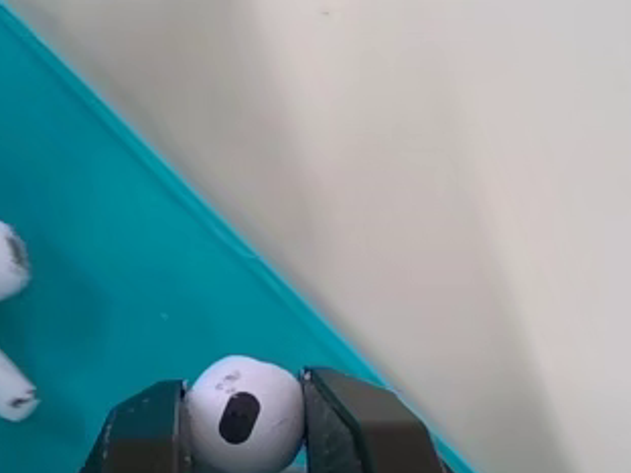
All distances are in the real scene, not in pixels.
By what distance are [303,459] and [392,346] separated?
0.158 ft

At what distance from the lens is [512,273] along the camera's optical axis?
0.14 meters

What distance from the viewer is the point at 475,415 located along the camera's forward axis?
13.7cm

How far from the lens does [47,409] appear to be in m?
0.13

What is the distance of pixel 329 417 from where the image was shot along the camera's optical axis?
0.262 feet

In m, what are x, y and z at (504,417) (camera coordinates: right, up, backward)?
(0.032, -0.031, -0.138)

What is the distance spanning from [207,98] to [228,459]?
80 mm

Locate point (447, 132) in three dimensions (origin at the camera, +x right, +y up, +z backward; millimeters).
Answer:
(23, 18, -147)

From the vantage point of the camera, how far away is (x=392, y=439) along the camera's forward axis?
0.07 m

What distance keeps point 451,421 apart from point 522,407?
0.040 feet

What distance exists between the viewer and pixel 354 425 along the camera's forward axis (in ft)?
0.24

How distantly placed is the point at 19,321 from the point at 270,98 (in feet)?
0.20

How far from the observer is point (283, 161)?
14.7 cm

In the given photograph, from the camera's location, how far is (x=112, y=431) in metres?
0.07

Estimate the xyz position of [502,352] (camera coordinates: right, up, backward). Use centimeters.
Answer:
(3.1, -2.0, -13.9)

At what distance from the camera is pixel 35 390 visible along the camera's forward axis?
0.429 feet
